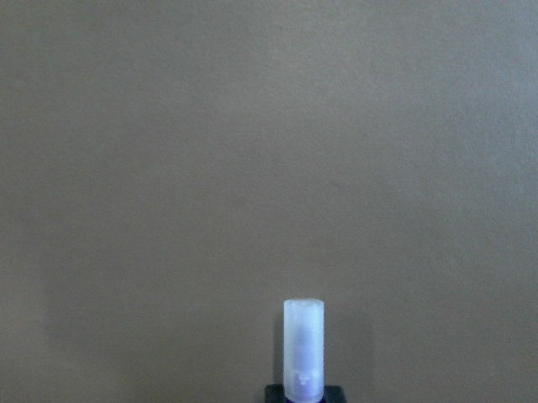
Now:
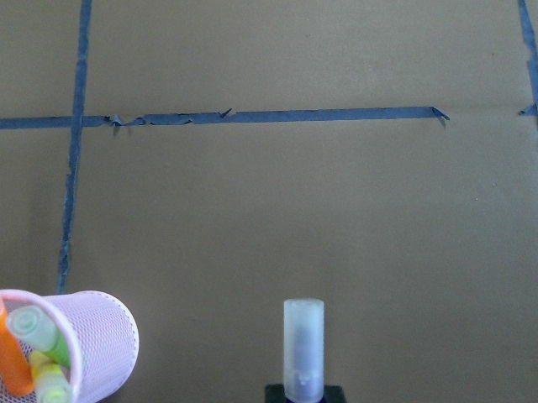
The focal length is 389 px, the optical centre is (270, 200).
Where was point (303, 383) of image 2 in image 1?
moved
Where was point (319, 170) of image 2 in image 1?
[276, 39]
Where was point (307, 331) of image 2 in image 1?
moved
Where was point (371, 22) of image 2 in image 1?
out of view
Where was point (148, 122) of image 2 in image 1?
out of view
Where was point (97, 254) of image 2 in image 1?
out of view
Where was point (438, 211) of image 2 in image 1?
[492, 114]
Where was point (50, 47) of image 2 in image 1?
out of view
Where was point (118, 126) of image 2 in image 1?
out of view
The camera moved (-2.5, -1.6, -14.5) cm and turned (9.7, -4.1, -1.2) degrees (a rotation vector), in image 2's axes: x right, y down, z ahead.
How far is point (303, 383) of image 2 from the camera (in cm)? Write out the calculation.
In image 1: it moved, so can't triangulate
Estimated depth ≈ 14.2 cm
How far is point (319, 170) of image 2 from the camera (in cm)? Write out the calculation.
In image 1: (276, 39)
Lens distortion: small
With the camera's turn undone = (276, 39) rotated by (-9.7, 4.1, 1.2) degrees = (305, 112)
Shift in y = 112 - 170 = -58 px
Pixels from centre = 112 - 200 = -88 px
Depth = (focal length × move down - pixels from centre × move ahead) / shift = (389 × (-1.6) - (-88) × (-14.5)) / (-58) = (-622.4 - 1276) / (-58) = -1898.4 / (-58) = 32.7 cm
